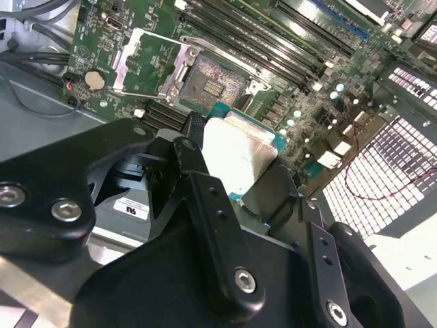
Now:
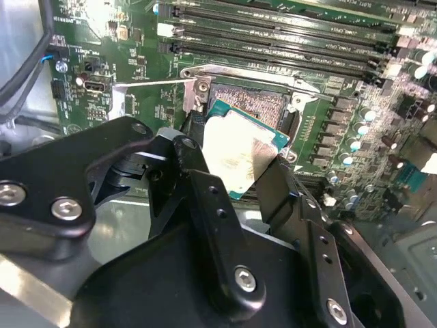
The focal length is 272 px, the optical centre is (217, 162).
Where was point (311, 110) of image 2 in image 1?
[261, 97]
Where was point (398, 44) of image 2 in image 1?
[325, 72]
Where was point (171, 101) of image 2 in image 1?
[166, 56]
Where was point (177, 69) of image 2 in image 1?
[178, 34]
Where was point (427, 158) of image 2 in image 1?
[323, 154]
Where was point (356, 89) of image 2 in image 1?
[294, 93]
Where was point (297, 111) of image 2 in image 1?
[251, 94]
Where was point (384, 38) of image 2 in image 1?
[318, 65]
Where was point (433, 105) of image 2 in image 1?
[336, 120]
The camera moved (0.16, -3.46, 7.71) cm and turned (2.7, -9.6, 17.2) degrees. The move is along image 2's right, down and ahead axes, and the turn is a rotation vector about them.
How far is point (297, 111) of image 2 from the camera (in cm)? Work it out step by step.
In image 1: (251, 94)
Lens distortion: small
With the camera's turn undone = (251, 94) rotated by (-2.7, 9.6, -17.2) degrees = (277, 92)
Disparity in x = 277 − 297 = -20 px
Pixels from centre = 277 − 217 = 60 px
Depth = (focal length × move right − pixels from centre × move ahead) / disparity = (272 × 0.16 − 60 × 7.71) / (-20) = (43.52 − 462.6) / (-20) = -419.08 / (-20) = 21.0 cm
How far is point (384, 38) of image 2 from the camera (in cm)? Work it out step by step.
In image 1: (318, 65)
Lens distortion: small
With the camera's turn undone = (318, 65) rotated by (-2.7, 9.6, -17.2) degrees = (336, 39)
Disparity in x = 336 − 384 = -48 px
Pixels from centre = 336 − 217 = 119 px
Depth = (focal length × move right − pixels from centre × move ahead) / disparity = (272 × 0.16 − 119 × 7.71) / (-48) = (43.52 − 917.49) / (-48) = -873.97 / (-48) = 18.2 cm
